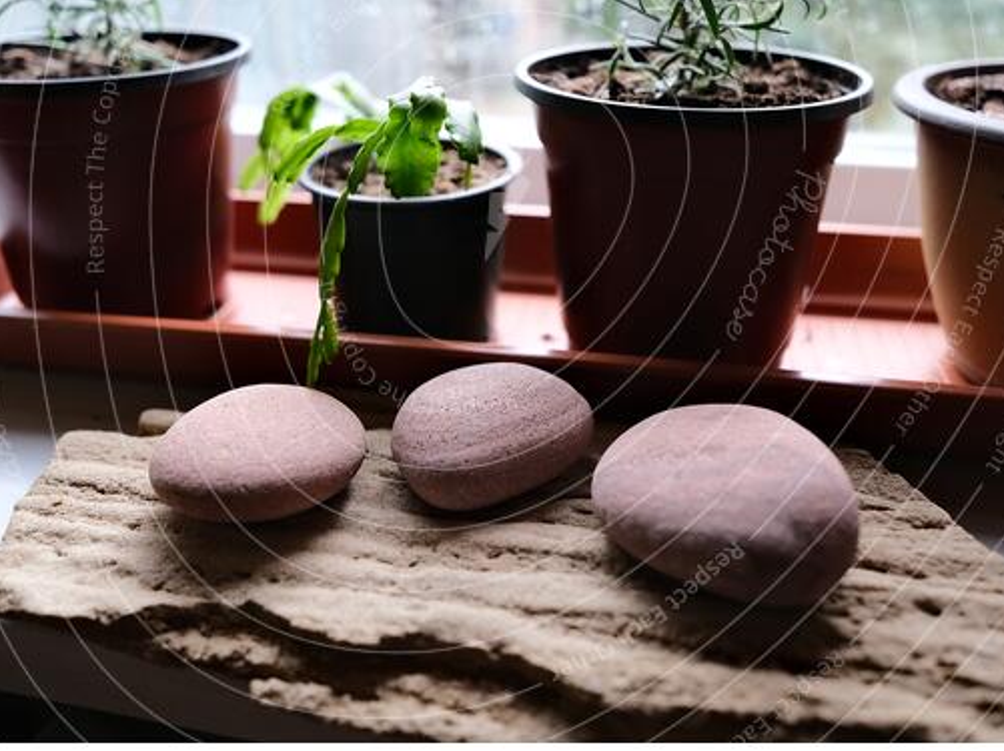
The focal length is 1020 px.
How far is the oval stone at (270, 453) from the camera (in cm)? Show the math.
Edges: (150, 453), (366, 453)
Actual size ≈ 9.0 cm
Apparent size = 366 − 150 = 216 px
Distance = focal length × actual size / apparent size = 1020 × 9.0 / 216 = 42.5 cm
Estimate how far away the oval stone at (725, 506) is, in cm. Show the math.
Edges: (591, 501), (859, 501)
Actual size ≈ 9.9 cm
Apparent size = 859 − 591 = 268 px
Distance = focal length × actual size / apparent size = 1020 × 9.9 / 268 = 37.7 cm
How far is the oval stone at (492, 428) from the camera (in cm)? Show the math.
Edges: (391, 437), (592, 437)
Actual size ≈ 8.7 cm
Apparent size = 592 − 391 = 201 px
Distance = focal length × actual size / apparent size = 1020 × 8.7 / 201 = 44.1 cm
